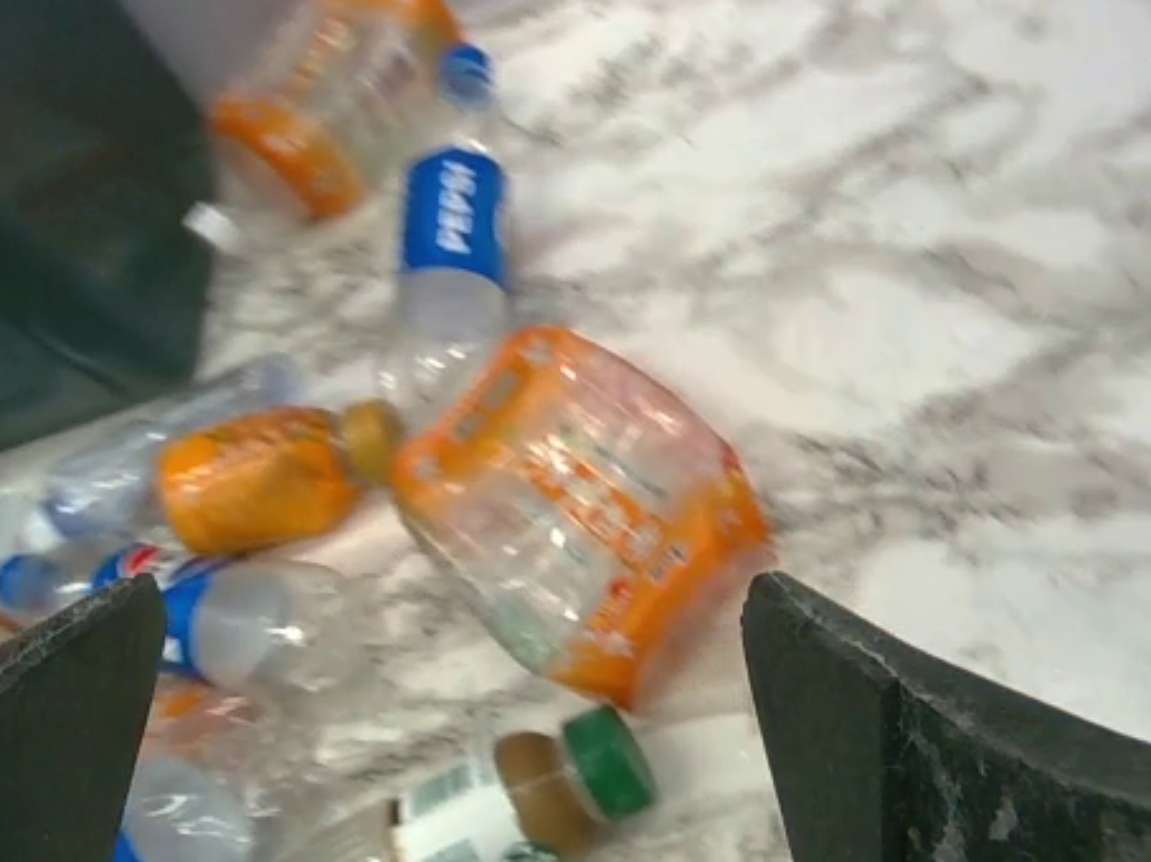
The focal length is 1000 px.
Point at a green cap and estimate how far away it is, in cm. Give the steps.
Pixel: (607, 754)
Endpoints: (585, 712), (635, 812)
Apparent span = √((635 − 585)² + (812 − 712)²) = 112 px
Actual span ≈ 3.8 cm
Distance from the camera = focal length × actual span ÷ apparent span = 1000 × 3.8 ÷ 112 = 33.9 cm
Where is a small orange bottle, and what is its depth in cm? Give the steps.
Pixel: (267, 477)
Endpoints: (267, 412), (299, 538)
Apparent span = √((299 − 267)² + (538 − 412)²) = 130 px
Actual span ≈ 6.3 cm
Distance from the camera = focal length × actual span ÷ apparent span = 1000 × 6.3 ÷ 130 = 48.5 cm
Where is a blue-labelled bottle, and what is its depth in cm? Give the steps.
Pixel: (447, 330)
Endpoints: (404, 230), (504, 245)
Apparent span = √((504 − 404)² + (245 − 230)²) = 101 px
Actual span ≈ 4.9 cm
Distance from the camera = focal length × actual span ÷ apparent span = 1000 × 4.9 ÷ 101 = 48.5 cm
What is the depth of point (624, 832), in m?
0.379
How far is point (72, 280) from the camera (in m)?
0.496
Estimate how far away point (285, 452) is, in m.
0.460
